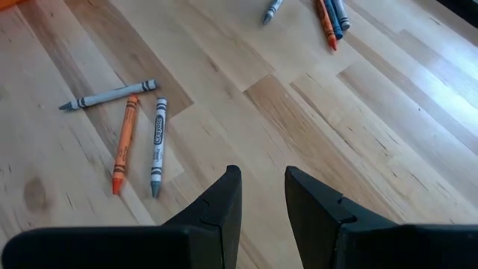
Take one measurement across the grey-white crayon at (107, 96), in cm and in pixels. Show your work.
Physical span ≈ 9.1 cm
Edge pixels: (60, 109), (156, 83)
Span in the image = √((156 − 60)² + (109 − 83)²) = 99 px
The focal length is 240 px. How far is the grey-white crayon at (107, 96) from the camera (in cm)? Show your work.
Distance from the camera = focal length × physical span / span in the image = 240 × 9.1 / 99 = 22.1 cm
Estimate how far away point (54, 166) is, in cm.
20.8
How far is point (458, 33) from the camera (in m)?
0.281
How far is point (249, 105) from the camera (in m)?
0.237
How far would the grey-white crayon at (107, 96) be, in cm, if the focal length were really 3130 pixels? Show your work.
Distance from the camera = focal length × physical span / span in the image = 3130 × 9.1 / 99 = 287.7 cm
